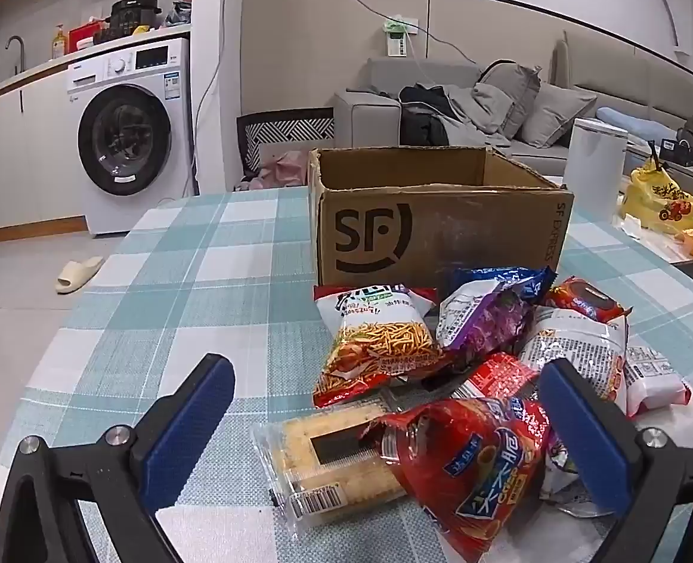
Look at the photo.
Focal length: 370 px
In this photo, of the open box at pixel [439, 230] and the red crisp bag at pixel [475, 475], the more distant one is the open box.
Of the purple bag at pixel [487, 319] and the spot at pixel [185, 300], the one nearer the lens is the purple bag at pixel [487, 319].
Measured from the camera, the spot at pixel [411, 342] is 23.4 centimeters away.
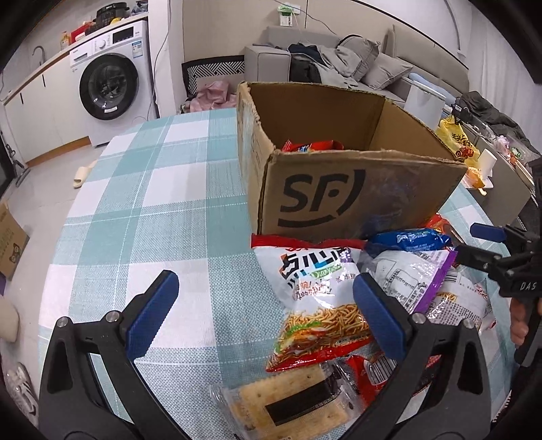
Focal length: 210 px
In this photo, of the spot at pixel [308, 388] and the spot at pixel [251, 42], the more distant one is the spot at pixel [251, 42].
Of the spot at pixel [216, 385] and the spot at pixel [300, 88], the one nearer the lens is the spot at pixel [216, 385].
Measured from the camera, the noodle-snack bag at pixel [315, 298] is 12.5 centimeters away.
